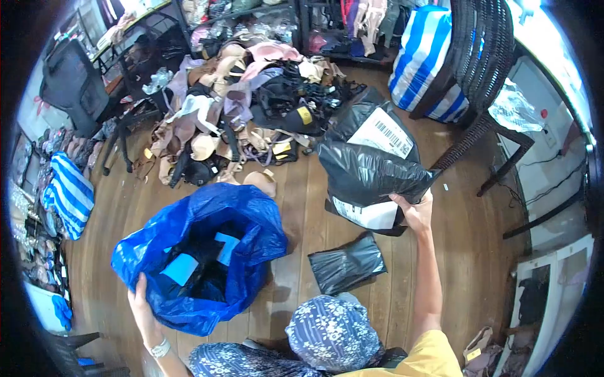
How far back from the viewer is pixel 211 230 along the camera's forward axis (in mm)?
592

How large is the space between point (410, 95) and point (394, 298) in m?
0.92

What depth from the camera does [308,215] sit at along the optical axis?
69.0 cm

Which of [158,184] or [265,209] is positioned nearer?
[265,209]

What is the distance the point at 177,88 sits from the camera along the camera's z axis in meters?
0.76

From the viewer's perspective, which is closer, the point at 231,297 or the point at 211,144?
the point at 231,297

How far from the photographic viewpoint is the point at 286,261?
0.62 meters

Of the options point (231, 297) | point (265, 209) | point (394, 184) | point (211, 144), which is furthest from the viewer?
point (211, 144)

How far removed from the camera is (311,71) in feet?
2.74

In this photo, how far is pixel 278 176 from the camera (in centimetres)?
76.7

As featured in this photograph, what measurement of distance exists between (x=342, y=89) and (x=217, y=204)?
0.83 metres

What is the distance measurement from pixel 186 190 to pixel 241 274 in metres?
0.49

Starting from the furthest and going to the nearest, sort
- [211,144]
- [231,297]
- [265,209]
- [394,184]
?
[211,144], [265,209], [231,297], [394,184]

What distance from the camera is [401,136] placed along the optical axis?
0.984ft

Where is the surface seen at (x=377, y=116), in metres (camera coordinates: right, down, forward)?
(0.121, -0.122, 0.294)

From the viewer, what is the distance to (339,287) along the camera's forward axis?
543 mm

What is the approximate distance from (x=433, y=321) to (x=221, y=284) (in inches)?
22.28

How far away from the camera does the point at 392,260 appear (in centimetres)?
60.6

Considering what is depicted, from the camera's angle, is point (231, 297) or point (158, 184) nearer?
point (231, 297)

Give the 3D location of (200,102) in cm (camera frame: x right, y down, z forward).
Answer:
(-44.0, -36.6, 66.8)

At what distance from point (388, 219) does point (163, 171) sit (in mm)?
976

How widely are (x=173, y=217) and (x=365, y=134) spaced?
44.6 centimetres

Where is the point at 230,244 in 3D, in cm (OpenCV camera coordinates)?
(-24.8, 18.5, 58.6)
